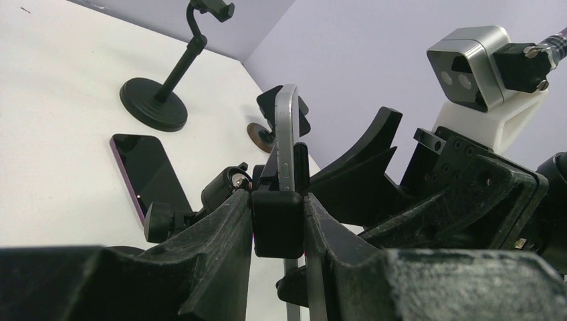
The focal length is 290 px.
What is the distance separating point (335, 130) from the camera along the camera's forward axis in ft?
2.773

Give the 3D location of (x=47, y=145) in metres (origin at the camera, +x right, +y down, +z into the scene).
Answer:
(-0.270, -0.021, 0.322)

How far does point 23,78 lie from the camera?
0.353 m

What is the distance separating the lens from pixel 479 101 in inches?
6.29

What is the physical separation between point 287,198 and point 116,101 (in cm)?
42.4

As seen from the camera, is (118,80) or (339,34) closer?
(118,80)

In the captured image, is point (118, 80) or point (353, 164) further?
point (118, 80)

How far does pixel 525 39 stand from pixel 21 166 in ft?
2.941

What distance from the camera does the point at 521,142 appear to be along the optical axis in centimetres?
62.4

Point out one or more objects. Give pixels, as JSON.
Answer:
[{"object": "phone stand", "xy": [277, 233]}]

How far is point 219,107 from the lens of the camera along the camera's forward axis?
2.147 feet

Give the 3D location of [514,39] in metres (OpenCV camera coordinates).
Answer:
(0.501, -0.275, 0.632)

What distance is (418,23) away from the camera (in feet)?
2.361

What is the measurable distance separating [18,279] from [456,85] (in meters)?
0.200

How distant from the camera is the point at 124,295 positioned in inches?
1.22

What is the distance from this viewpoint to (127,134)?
40.2cm

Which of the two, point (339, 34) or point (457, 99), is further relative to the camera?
point (339, 34)

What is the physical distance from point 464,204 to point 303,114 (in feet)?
1.731
